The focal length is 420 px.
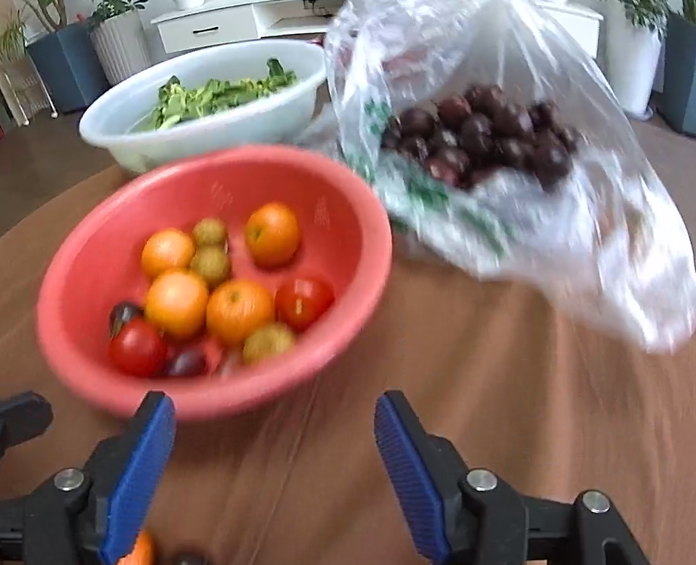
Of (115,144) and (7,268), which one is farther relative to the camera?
(7,268)

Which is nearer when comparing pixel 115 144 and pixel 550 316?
pixel 550 316

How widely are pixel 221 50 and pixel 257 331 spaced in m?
0.36

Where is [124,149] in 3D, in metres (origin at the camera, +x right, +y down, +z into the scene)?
(-0.167, -0.105, 0.274)

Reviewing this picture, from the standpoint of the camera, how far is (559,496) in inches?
6.18

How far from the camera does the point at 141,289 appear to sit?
9.84 inches

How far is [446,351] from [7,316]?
0.33 m

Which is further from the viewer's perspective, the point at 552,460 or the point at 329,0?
the point at 329,0

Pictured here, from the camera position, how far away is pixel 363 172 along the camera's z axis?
0.24m

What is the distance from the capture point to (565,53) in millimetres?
245

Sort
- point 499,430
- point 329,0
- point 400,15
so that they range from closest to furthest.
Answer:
point 499,430
point 400,15
point 329,0

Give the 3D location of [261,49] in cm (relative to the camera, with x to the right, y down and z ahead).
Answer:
(-8.5, -25.7, 39.9)

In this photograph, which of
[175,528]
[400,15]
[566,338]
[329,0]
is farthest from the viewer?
[329,0]

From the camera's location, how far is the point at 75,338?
17.8 cm

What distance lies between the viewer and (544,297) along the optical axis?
0.786 feet

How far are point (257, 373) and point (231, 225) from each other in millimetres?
158

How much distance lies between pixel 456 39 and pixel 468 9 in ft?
0.09

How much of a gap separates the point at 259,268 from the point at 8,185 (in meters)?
2.02

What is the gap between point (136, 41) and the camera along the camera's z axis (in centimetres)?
170.6

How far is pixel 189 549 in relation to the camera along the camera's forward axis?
0.489 ft

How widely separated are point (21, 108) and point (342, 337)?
3.09 metres

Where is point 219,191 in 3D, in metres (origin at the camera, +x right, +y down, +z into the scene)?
(-0.088, -0.064, 0.276)

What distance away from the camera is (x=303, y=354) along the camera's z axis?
15.8cm
